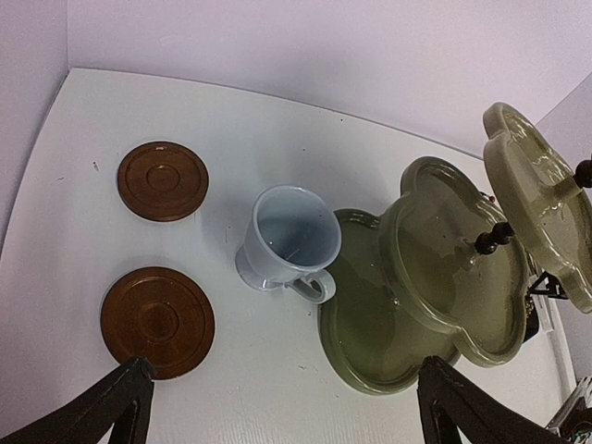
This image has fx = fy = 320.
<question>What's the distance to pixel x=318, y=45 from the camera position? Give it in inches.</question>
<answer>Approximately 18.2 in.</answer>
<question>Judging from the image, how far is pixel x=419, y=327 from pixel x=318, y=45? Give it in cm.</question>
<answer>45.7 cm</answer>
